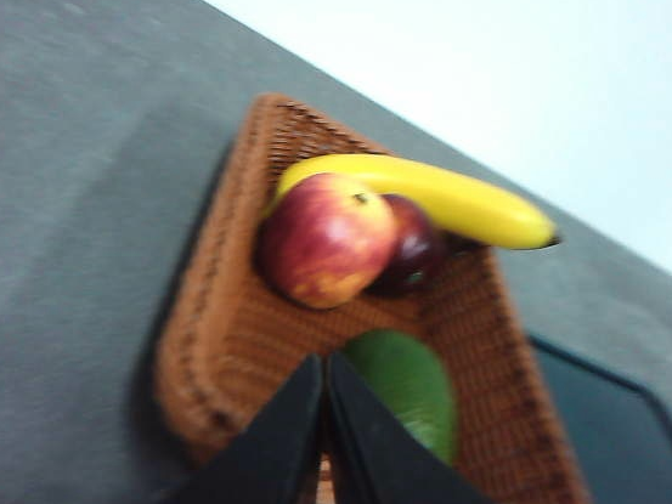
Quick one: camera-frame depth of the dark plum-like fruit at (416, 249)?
34.6 cm
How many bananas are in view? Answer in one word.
One
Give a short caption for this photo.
Fruit in a brown wicker basket
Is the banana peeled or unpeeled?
The banana is unpeeled.
